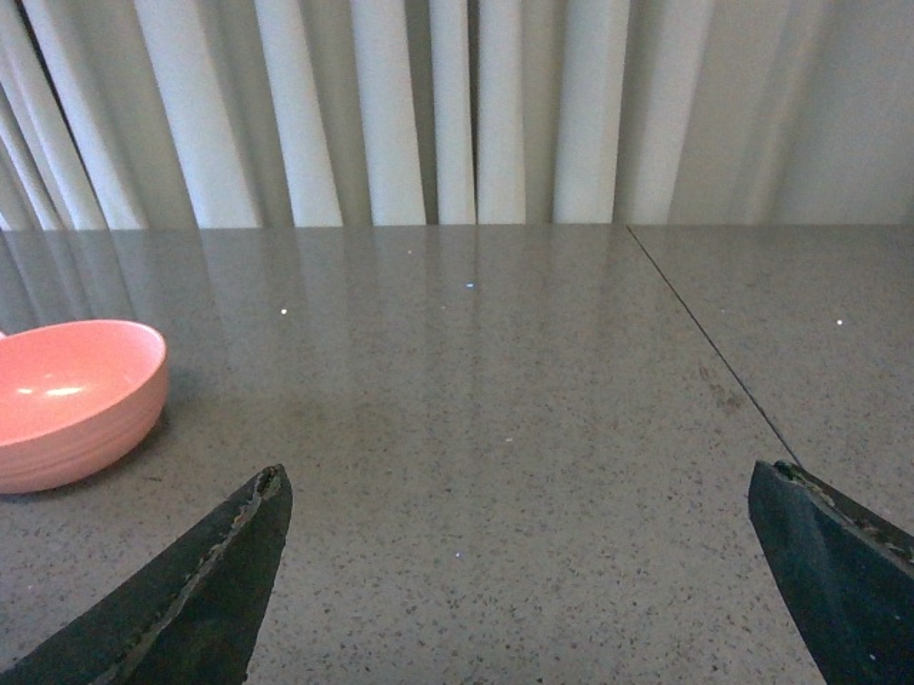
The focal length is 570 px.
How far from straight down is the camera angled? roughly 60°
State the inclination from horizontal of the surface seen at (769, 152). roughly 88°
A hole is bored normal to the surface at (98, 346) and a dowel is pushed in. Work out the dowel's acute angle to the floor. roughly 21°
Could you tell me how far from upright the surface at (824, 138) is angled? roughly 2°
